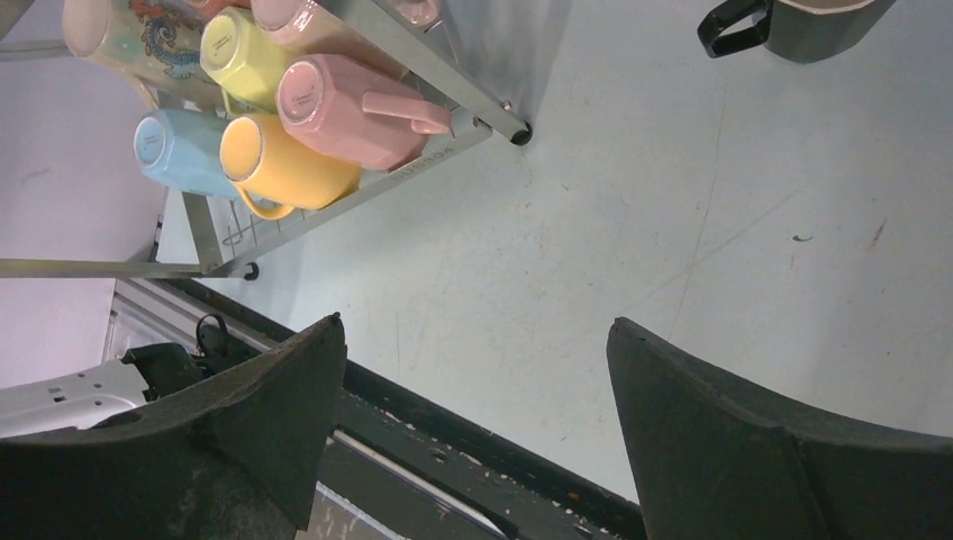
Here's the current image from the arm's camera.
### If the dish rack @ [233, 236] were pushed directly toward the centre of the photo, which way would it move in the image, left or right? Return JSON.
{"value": "right"}

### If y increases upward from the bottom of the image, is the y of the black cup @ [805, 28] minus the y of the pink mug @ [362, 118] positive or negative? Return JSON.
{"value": "positive"}

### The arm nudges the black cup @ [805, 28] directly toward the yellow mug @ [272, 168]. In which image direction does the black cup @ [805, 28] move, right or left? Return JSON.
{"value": "left"}

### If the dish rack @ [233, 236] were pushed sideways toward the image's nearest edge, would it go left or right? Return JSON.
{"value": "left"}

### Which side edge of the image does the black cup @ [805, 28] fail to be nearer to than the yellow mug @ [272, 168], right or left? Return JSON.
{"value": "left"}

